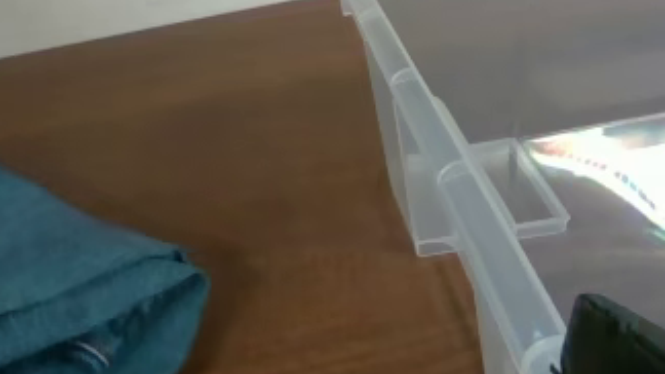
what sideways move puts the gripper in line with the container seen at <635, 52> (inches)? Use signs: + is right. -> 8.3
what sideways move puts the gripper in line with the light denim seen at <54, 303> (inches)? Positive means right. -> -3.0
The light denim seen at <54, 303>: still ahead of the fingertips after they advance 3.1 in in the direction they face? -> Yep.
Determine the axial distance between the fingertips and the container seen at <635, 52>. In inches, please. -> 10.4
